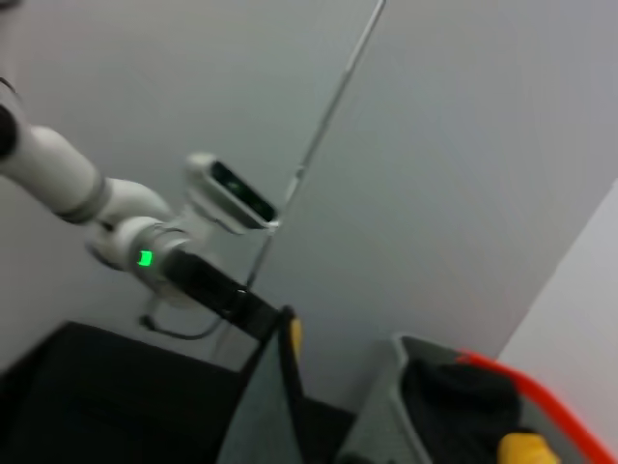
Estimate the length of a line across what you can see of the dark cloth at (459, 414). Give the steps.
Actual size ≈ 12.7 cm
Edge pixels: (407, 409), (518, 420)
Apparent size = √((518 - 407)² + (420 - 409)²) = 112 px
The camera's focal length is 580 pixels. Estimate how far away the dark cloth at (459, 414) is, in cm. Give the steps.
Depth = focal length × actual size / apparent size = 580 × 12.7 / 112 = 65.8 cm
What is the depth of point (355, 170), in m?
0.744
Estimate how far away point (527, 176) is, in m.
0.771
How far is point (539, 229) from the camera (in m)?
0.803
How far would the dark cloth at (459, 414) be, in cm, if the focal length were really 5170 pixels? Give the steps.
Depth = focal length × actual size / apparent size = 5170 × 12.7 / 112 = 586.2 cm
